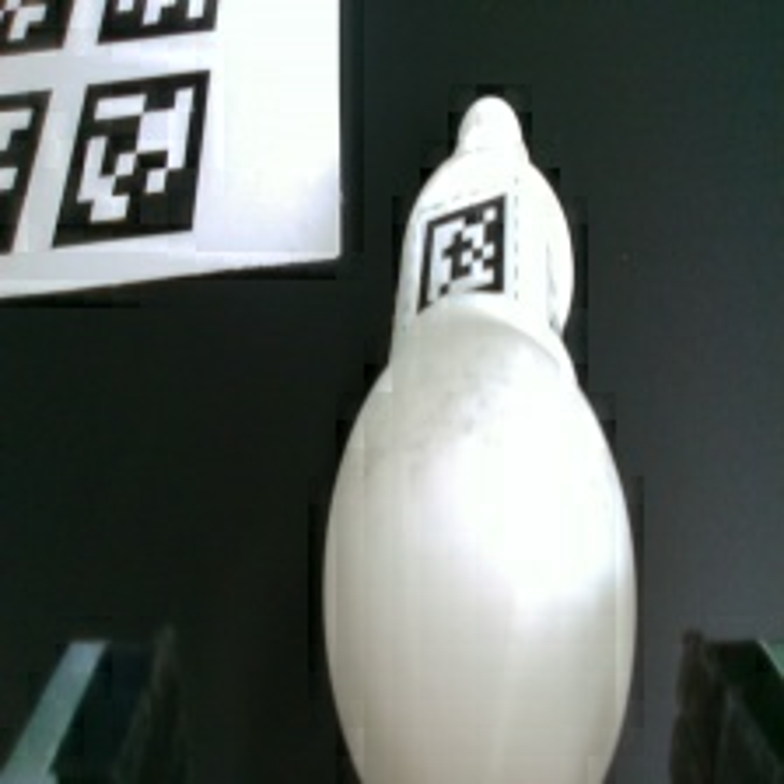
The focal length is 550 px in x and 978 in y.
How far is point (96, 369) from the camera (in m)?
0.171
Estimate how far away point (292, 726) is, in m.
0.134
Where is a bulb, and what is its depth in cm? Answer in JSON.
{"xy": [481, 600], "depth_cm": 8.7}
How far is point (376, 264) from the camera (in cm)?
18.3
